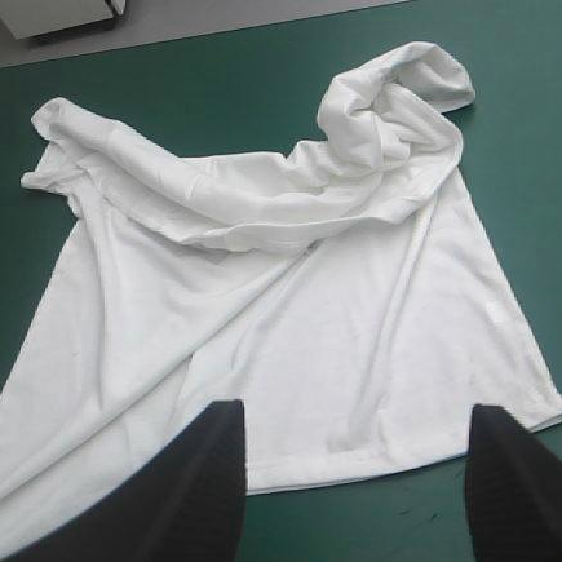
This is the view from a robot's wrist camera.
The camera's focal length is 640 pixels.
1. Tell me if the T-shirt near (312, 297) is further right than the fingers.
No
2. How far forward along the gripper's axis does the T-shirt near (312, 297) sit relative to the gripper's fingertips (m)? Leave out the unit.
0.381
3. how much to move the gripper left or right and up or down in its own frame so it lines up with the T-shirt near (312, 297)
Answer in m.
left 0.033; down 0.125
